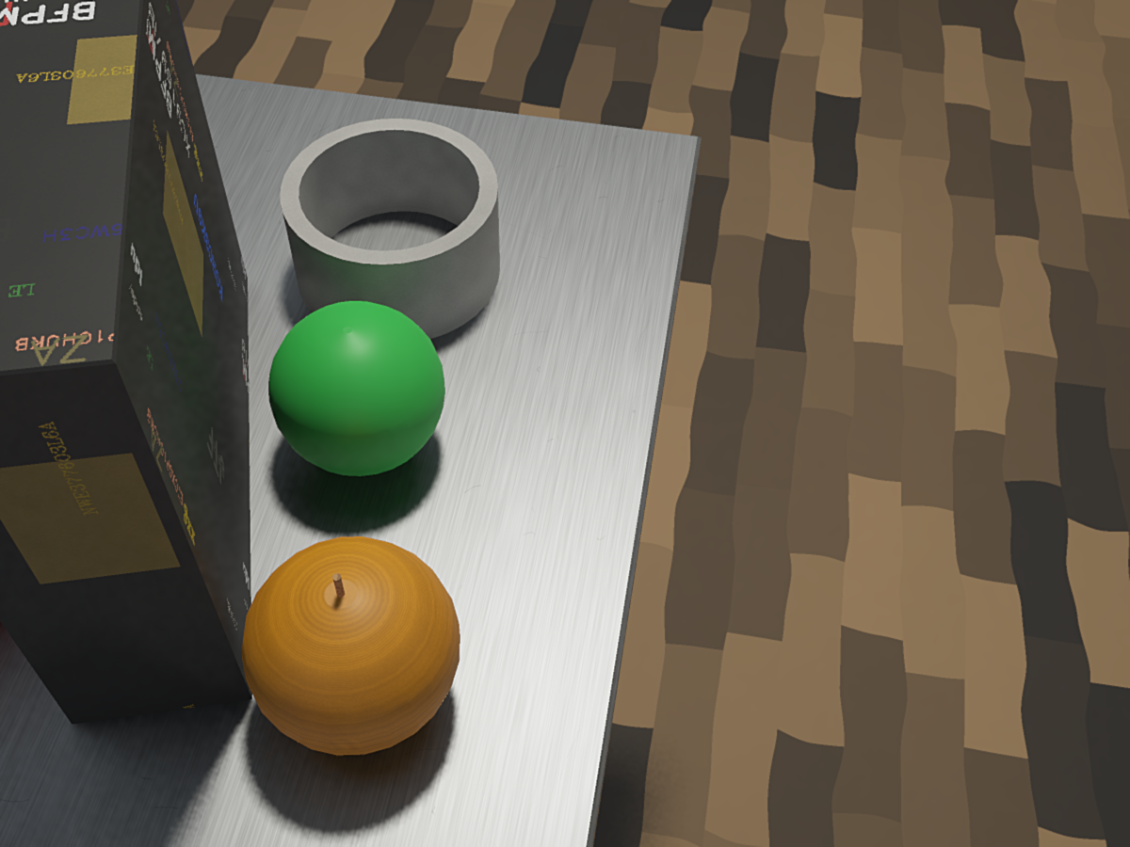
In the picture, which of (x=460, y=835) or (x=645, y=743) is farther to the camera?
(x=645, y=743)

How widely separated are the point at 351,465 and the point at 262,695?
0.101 meters

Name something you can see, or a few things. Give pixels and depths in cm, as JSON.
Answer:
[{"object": "ball", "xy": [356, 388], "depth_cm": 44.1}]

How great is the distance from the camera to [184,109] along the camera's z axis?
0.431 metres

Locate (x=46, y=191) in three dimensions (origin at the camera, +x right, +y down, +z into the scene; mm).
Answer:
(-135, -60, 323)

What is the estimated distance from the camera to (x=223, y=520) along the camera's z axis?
413 millimetres

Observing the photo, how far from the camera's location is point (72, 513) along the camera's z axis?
33.0cm

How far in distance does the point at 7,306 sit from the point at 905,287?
1.238 metres

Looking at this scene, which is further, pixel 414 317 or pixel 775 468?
pixel 775 468

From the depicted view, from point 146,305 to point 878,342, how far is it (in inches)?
44.42

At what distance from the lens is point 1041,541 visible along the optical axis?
1205mm

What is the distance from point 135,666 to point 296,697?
0.061 m

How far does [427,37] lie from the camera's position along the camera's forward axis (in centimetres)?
168.5

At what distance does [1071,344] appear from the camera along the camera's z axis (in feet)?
4.476

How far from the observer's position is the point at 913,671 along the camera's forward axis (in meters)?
1.116

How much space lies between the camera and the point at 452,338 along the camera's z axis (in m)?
0.535

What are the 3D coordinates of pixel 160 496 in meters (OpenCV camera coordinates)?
(-0.108, 0.020, 0.331)

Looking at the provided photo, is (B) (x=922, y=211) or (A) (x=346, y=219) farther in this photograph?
(B) (x=922, y=211)
